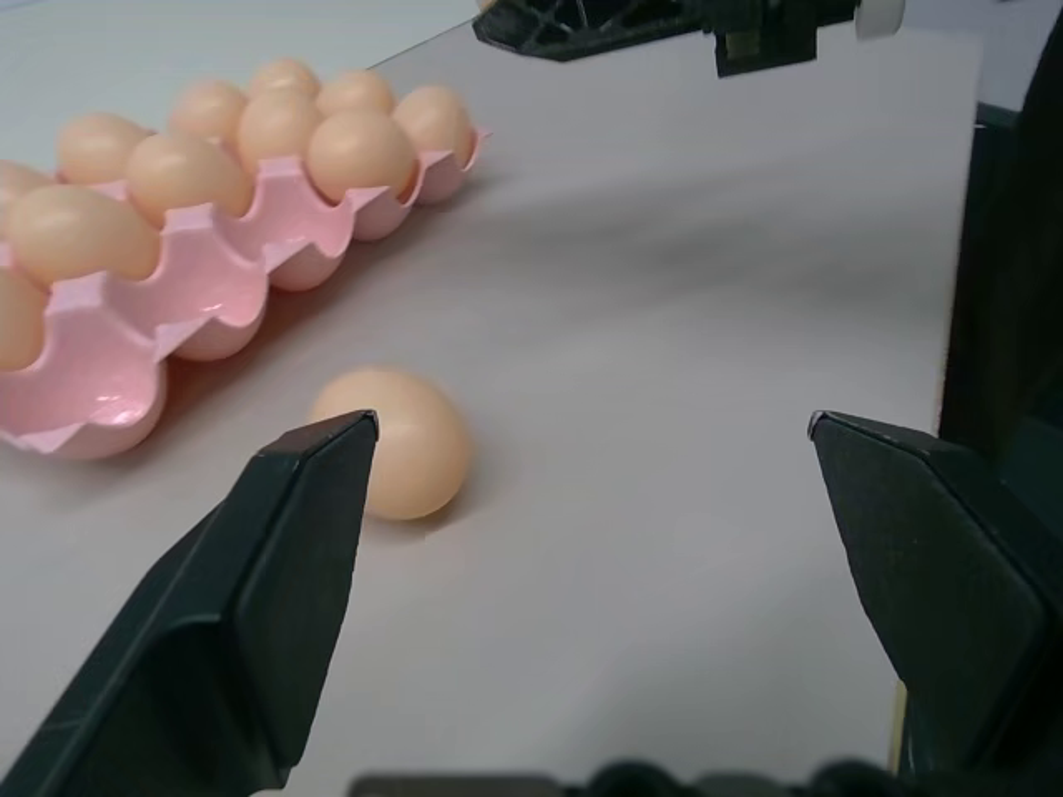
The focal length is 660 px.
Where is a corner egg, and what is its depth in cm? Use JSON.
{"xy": [359, 150], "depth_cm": 25.5}
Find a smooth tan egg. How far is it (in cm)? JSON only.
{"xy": [68, 231], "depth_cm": 21.3}
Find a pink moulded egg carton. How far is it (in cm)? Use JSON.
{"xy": [87, 402], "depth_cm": 20.0}
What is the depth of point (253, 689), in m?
0.06
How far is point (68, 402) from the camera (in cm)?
19.8
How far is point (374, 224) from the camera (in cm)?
26.8
